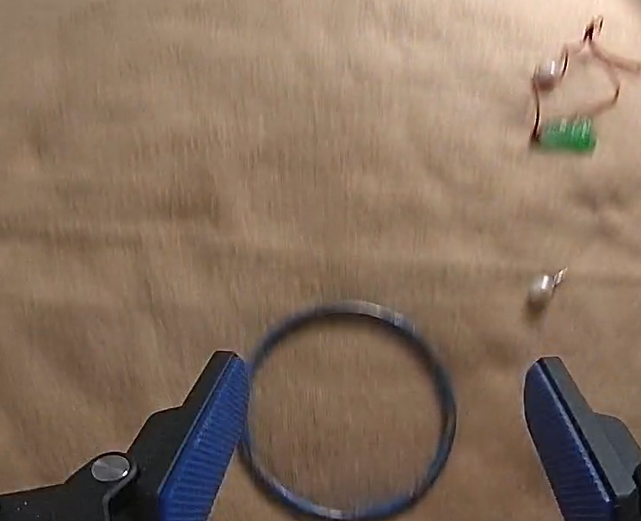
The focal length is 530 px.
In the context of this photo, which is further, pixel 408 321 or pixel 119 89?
pixel 119 89

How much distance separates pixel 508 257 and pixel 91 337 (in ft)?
0.495

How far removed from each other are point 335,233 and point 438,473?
8.9 cm

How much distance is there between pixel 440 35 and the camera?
0.237m

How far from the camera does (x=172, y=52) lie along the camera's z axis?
218 mm

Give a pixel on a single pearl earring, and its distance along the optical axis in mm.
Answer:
[540, 292], 180 mm

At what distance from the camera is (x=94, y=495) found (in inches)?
2.83

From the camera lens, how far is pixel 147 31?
22.2 cm

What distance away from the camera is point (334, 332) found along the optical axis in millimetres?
173

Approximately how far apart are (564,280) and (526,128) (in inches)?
2.85

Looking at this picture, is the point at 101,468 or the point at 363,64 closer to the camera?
the point at 101,468

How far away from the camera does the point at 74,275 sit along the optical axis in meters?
0.173

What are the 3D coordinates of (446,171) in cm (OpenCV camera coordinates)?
(4.9, -3.5, 20.3)

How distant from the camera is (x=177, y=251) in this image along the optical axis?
0.180 metres

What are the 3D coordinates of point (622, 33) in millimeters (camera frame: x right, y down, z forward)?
(177, -135, 257)

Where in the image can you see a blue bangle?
(349, 411)

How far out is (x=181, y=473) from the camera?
0.081m

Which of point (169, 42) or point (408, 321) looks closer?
point (408, 321)
